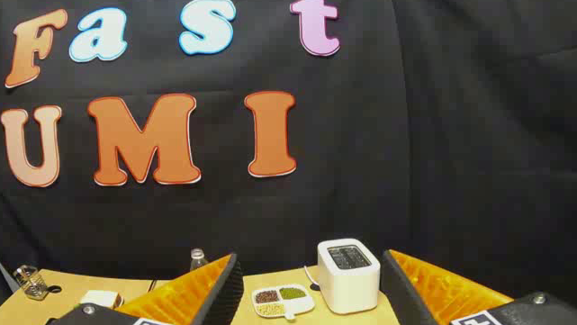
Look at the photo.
If you stretched a string from pixel <320, 92> straight to the white toaster at <348, 275>, how long would it be? [inches] Format: JSON
Answer: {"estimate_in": 24.9}
Where along the depth axis is the white toaster at <348, 275>, counting from the camera? [inches] Format: JSON
Answer: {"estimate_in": 21.4}
Give the depth of pixel <380, 321> relative to the camera. [inches] Format: JSON
Answer: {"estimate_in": 20.2}
Checking: how far is pixel <304, 307> from the small divided dish at <281, 301>? [inches] Format: JSON
Answer: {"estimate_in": 2.6}
